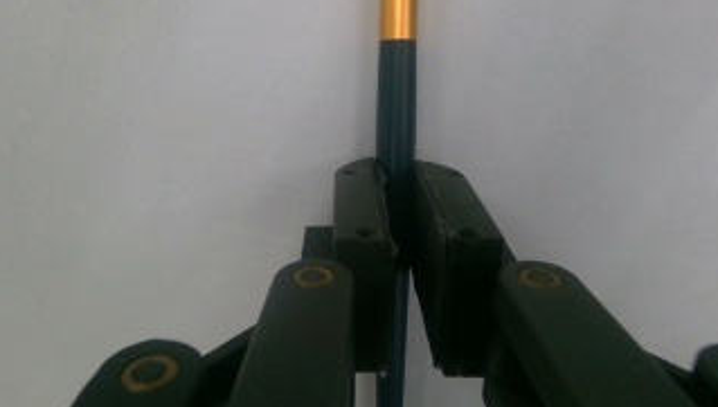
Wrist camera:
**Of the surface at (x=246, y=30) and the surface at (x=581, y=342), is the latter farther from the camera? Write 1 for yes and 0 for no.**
0

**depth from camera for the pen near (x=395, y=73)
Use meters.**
Depth: 0.098m.

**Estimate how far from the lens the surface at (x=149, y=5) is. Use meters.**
Somewhere near 0.103m.

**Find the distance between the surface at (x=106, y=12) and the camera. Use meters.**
The surface at (x=106, y=12) sits about 0.103m away.

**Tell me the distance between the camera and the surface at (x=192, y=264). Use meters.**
Depth: 0.115m.

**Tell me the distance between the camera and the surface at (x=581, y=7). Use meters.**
Roughly 0.104m.

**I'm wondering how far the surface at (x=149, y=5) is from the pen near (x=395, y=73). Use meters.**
Somewhere around 0.055m.

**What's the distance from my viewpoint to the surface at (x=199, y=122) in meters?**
It's about 0.108m away.

